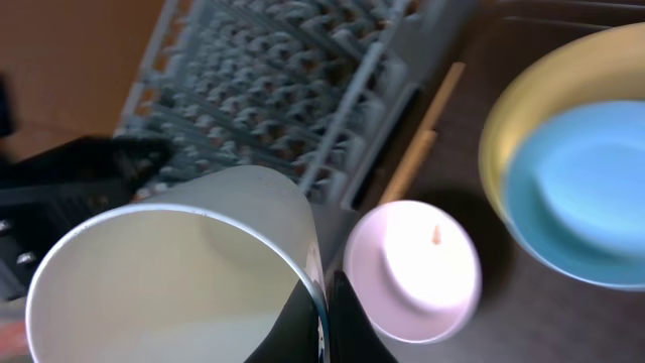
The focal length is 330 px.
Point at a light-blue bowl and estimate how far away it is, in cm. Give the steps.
Position in the image: (574, 192)
Endpoints: (574, 108), (574, 277)
Apparent span = 277 - 108 = 169 px
Real span: about 12.2 cm
Distance from the camera = focal length * real span / apparent span = 330 * 12.2 / 169 = 23.8 cm
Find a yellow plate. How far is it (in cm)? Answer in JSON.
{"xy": [592, 71], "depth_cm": 25.2}
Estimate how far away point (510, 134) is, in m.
0.286
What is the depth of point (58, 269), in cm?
8.7
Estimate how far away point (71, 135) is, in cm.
73.9
